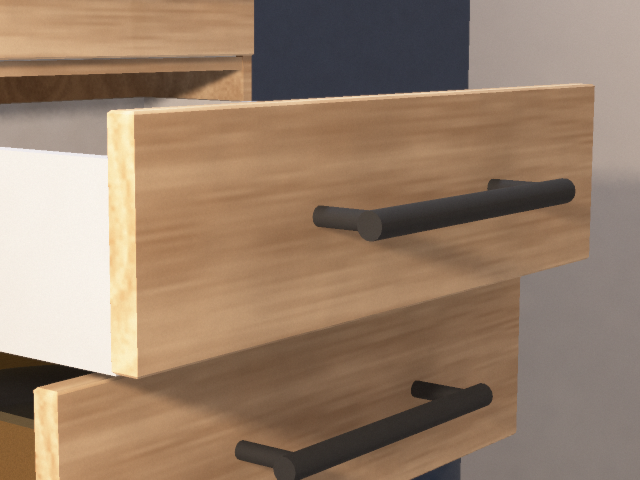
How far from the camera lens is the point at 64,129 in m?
0.812

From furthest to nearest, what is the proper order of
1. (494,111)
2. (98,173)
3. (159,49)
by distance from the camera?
(159,49), (494,111), (98,173)

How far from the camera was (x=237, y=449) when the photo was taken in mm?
556

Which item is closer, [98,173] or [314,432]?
[98,173]

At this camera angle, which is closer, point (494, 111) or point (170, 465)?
point (170, 465)

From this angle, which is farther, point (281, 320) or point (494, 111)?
point (494, 111)

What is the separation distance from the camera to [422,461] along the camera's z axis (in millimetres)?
667

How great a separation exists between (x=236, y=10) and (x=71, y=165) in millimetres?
354

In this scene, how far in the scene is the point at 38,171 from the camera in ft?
1.559

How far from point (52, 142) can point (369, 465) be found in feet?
0.956

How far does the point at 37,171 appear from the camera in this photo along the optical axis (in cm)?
47.6

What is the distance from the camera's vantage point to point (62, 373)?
802mm

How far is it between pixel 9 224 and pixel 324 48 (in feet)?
16.239

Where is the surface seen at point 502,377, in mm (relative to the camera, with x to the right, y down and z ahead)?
(93, 70, 720)

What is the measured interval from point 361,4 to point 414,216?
16.565 feet

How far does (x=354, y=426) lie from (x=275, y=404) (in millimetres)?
59

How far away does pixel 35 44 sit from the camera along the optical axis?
0.687m

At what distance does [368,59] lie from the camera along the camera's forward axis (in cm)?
553.2

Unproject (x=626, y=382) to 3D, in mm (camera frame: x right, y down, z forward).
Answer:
(248, 115, 1145)

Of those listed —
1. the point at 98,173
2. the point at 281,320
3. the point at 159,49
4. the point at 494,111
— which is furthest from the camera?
the point at 159,49

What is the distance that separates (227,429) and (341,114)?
131 millimetres

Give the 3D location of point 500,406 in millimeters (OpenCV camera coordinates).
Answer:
(92, 85, 721)

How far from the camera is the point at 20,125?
2.580ft
